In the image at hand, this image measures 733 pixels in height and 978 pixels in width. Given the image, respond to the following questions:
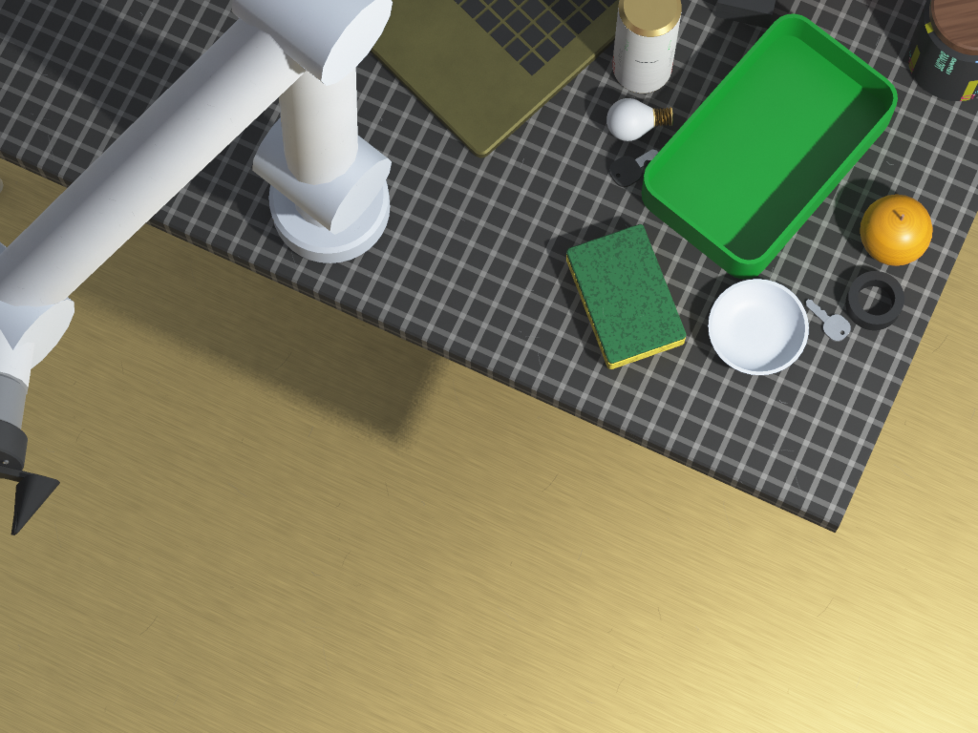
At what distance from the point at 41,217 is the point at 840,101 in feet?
2.35

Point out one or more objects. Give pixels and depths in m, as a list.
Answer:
- bowl (758,326): 2.091 m
- can (646,43): 2.042 m

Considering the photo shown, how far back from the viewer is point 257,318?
9.772ft

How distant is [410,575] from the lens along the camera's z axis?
2891 mm

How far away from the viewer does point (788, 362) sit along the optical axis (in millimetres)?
2063

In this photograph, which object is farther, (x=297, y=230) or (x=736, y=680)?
(x=736, y=680)

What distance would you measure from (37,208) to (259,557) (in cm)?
52.8

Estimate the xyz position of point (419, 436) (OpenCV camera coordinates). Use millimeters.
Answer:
(-84, 85, 2936)

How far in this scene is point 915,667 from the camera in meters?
2.85

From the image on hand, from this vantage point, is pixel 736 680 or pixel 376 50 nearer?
pixel 376 50

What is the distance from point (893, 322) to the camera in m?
2.09

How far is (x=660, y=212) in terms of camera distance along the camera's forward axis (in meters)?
2.11

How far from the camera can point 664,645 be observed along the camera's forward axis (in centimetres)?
286.5

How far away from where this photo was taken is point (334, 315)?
9.772 feet

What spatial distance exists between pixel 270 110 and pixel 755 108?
0.43 m

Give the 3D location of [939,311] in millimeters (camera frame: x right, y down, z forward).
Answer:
(552, -67, 2972)

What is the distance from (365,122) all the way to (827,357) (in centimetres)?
45.6

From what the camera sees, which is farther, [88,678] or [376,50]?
[88,678]
